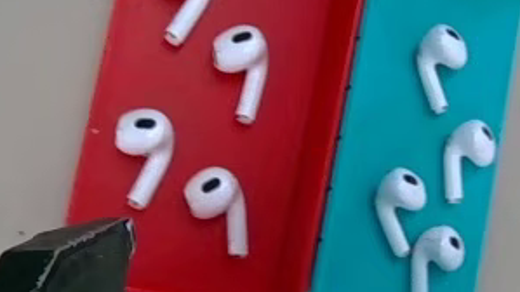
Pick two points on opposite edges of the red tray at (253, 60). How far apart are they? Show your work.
True size ≈ 7.9 cm
Edge pixels: (108, 31), (347, 79)
Apparent size = sqrt((347 - 108)^2 + (79 - 31)^2) = 244 px
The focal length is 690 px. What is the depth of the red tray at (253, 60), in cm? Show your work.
Distance = focal length * true size / apparent size = 690 * 7.9 / 244 = 22.3 cm
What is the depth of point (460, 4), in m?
0.26
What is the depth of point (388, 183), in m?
0.24
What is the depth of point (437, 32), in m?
0.24
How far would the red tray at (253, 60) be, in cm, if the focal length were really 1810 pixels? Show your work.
Distance = focal length * true size / apparent size = 1810 * 7.9 / 244 = 58.6 cm
